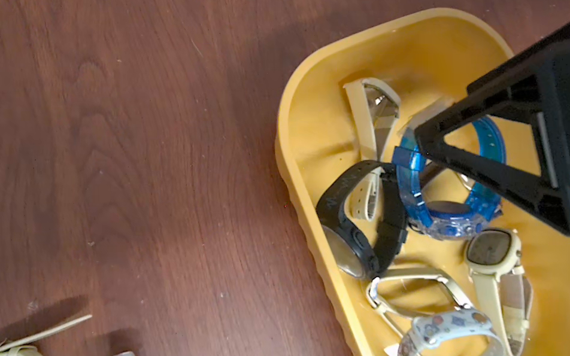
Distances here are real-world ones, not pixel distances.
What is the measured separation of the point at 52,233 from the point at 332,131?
0.192 meters

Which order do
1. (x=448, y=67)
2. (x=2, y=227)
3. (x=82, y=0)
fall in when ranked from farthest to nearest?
(x=448, y=67), (x=82, y=0), (x=2, y=227)

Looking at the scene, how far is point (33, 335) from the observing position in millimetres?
227

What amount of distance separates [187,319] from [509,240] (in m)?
0.219

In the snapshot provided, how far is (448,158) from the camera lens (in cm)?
22.0

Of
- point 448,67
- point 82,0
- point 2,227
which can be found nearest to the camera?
point 2,227

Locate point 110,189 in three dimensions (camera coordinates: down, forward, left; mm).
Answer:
(6, 254, 112)

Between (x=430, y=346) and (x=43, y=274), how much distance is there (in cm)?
24.2

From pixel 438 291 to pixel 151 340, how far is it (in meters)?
0.194

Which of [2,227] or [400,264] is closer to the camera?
[2,227]

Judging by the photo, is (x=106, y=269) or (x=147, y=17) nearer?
(x=106, y=269)

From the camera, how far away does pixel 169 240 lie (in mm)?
258

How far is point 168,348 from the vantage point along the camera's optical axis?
25.2 centimetres

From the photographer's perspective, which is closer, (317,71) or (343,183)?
(317,71)

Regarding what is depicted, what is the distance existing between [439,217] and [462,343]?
84mm

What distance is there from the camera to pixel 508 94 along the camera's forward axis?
18.5 cm

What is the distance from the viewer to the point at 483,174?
8.07 inches

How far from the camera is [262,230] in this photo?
27.3 cm

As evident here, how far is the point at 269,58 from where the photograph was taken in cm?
28.8

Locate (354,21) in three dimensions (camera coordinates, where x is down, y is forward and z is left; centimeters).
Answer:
(-11.4, 30.7, -5.3)

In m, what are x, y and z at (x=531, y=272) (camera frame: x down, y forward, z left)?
(0.062, 0.296, -0.174)

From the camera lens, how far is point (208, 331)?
0.848 ft
